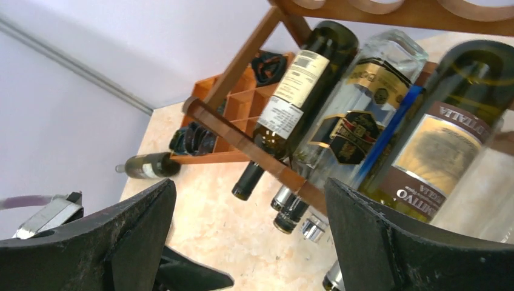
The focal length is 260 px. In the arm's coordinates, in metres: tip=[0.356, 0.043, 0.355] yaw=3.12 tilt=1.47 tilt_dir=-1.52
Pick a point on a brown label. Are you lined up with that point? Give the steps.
Brown label: at (450, 133)
Where the gripper would land if it went straight down: (378, 265)
Offset right in the image ≈ 0.120 m
Offset up in the image ≈ 0.074 m
Image right, in the arm's axes = (cos(yaw), sin(yaw)) = (cos(3.12), sin(3.12)) = (-1.000, 0.022)
Image up, in the arm's axes = (-sin(yaw), cos(yaw)) = (-0.022, -1.000)
Move = offset right · image right + offset up · image up = 0.120 · (-1.000, 0.022) + 0.074 · (-0.022, -1.000) = (-0.122, -0.071) m
New position = tip + move = (0.356, 0.043) + (-0.122, -0.071) = (0.234, -0.028) m
Distance to move = √((-0.122)² + (-0.071)²) = 0.141 m
Lined up (within 0.02 m)? 0.141 ≥ 0.02, so no
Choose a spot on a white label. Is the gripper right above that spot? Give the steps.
White label: at (280, 115)
Where the gripper would land if it went straight down: (378, 265)
Offset right in the image ≈ -0.051 m
Offset up in the image ≈ 0.176 m
Image right, in the arm's axes = (cos(yaw), sin(yaw)) = (cos(3.12), sin(3.12)) = (-1.000, 0.022)
Image up, in the arm's axes = (-sin(yaw), cos(yaw)) = (-0.022, -1.000)
Move = offset right · image right + offset up · image up = -0.051 · (-1.000, 0.022) + 0.176 · (-0.022, -1.000) = (0.047, -0.177) m
New position = tip + move = (0.356, 0.043) + (0.047, -0.177) = (0.403, -0.134) m
Distance to move = √(0.047² + (-0.177)²) = 0.183 m
Lined up (within 0.02 m)? 0.183 ≥ 0.02, so no
